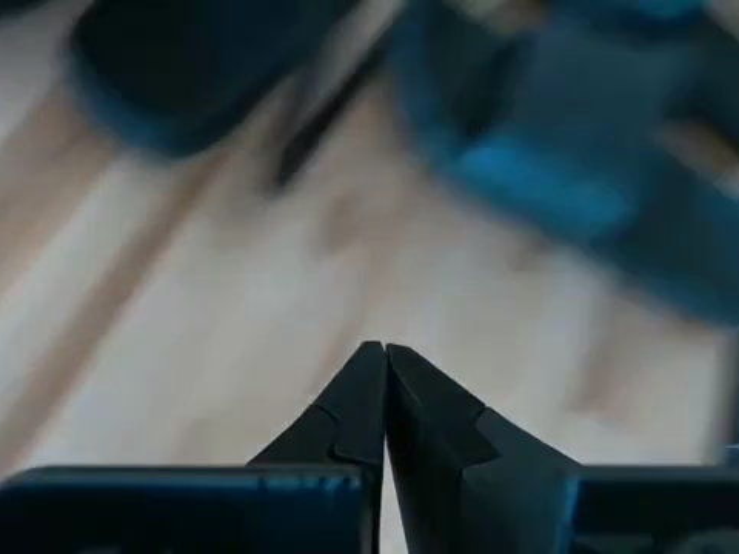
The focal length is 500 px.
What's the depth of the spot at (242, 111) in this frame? Around 22.9 cm.
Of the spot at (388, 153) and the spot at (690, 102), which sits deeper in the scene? The spot at (690, 102).
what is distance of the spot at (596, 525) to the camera Around 3.7 cm.
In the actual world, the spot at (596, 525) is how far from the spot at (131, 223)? Around 22.6 cm.
